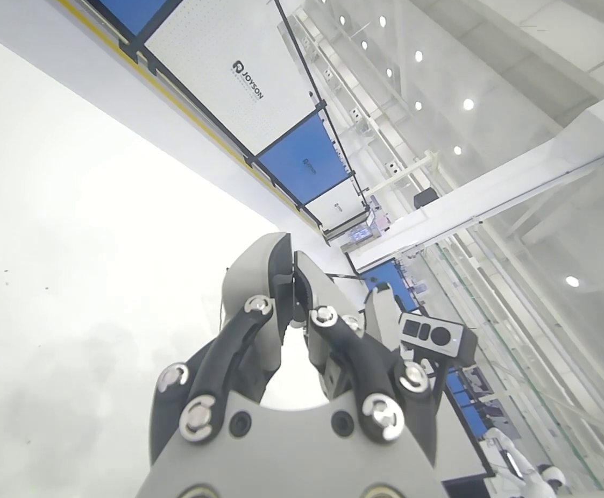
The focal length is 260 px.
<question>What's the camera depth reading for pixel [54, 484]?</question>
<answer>0.15m</answer>
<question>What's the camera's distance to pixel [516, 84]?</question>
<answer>3.44m</answer>
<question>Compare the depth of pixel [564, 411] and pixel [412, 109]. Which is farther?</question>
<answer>Pixel [412, 109]</answer>
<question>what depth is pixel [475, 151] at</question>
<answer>4.46m</answer>
